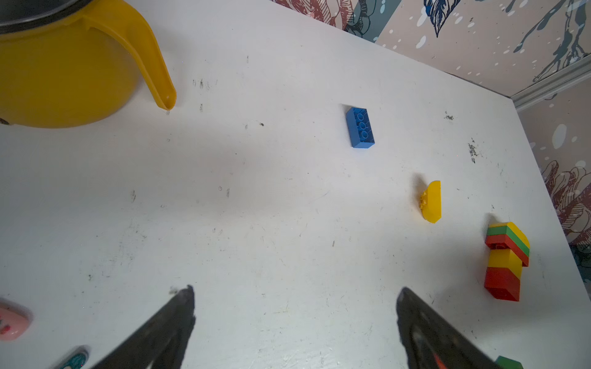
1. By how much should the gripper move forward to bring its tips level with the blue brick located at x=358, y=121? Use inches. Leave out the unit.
11.8
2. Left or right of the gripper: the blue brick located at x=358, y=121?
right
